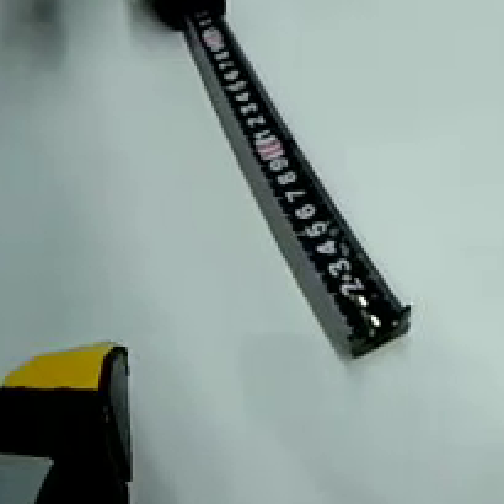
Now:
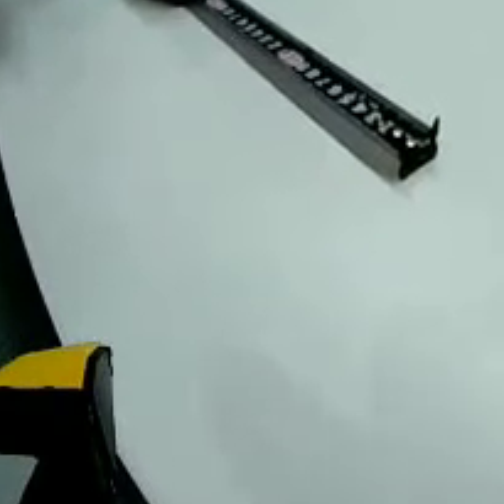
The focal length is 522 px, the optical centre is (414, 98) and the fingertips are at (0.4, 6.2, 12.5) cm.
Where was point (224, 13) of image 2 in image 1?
[216, 57]
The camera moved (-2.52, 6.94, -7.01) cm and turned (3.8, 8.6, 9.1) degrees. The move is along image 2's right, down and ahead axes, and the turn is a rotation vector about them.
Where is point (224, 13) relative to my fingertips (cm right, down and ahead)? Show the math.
Match in image 1: (216, 57)
Lens distortion: noticeable, but triangulation still works here
With the camera's turn undone = (216, 57) rotated by (-3.8, -8.6, -9.1) degrees = (119, 131)
Disparity in y = 131 − 13 = 118 px
Pixels from centre = 131 − 98 = 33 px
Depth = (focal length × move down − pixels from centre × move ahead) ÷ disparity = (522 × 6.94 − 33 × (-7.01)) ÷ 118 = (3622.68 − (-231.33)) ÷ 118 = 3854.01 ÷ 118 = 32.7 cm
Right of the camera ≈ -12.5 cm
Down from the camera ≈ -5.6 cm
From the fingertips = (right, down, depth) − fingertips = (-12.5, -5.6, 32.7) − (0.4, 6.2, 12.5) = (-12.9, -11.8, 20.2) cm
Would the fingertips close on that exact spot? no
